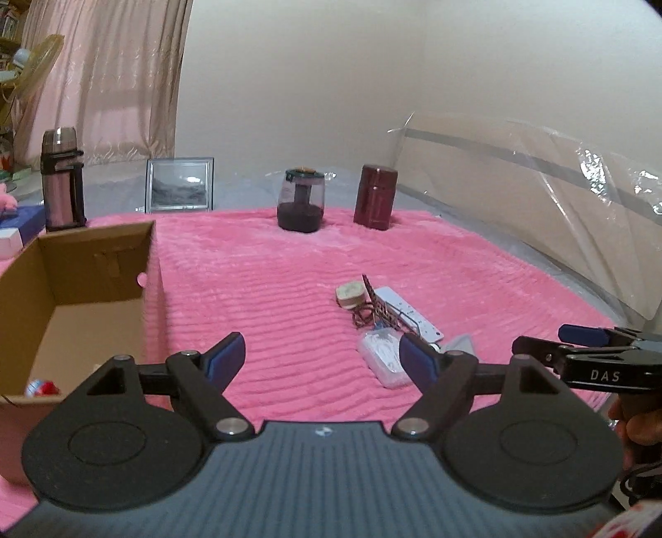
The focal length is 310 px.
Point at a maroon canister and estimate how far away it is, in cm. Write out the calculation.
Position in the image: (374, 196)
Edges: (357, 194), (393, 200)
Size in pixels = sqrt((393 - 357)^2 + (200 - 194)^2) = 36 px
Actual size ≈ 11.0 cm
Depth = focal length * actual size / size in pixels = 310 * 11.0 / 36 = 94.7 cm
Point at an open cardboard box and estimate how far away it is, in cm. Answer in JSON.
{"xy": [95, 265], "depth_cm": 37.7}
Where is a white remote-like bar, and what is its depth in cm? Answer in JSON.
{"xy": [409, 314], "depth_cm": 48.5}
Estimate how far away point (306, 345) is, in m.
0.405
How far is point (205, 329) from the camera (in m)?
0.402
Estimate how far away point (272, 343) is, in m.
0.400
